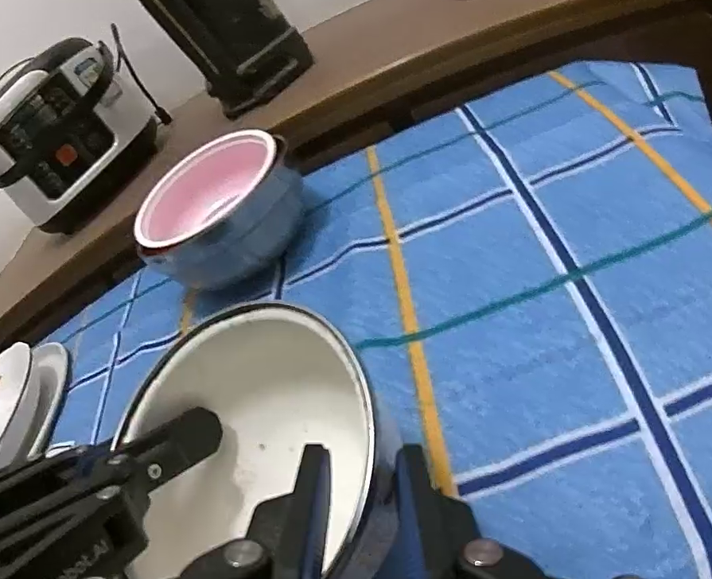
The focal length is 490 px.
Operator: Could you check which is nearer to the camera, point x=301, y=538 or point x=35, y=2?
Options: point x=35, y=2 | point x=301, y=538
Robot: point x=301, y=538
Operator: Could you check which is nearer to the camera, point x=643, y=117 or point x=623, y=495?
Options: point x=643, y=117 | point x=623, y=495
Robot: point x=623, y=495
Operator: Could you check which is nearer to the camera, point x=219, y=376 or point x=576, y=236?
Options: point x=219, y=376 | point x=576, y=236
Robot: point x=219, y=376
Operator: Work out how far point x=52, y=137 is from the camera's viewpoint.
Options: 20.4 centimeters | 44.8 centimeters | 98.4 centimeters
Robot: 44.8 centimeters
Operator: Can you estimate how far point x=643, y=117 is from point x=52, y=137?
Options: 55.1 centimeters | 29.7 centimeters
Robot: 55.1 centimeters
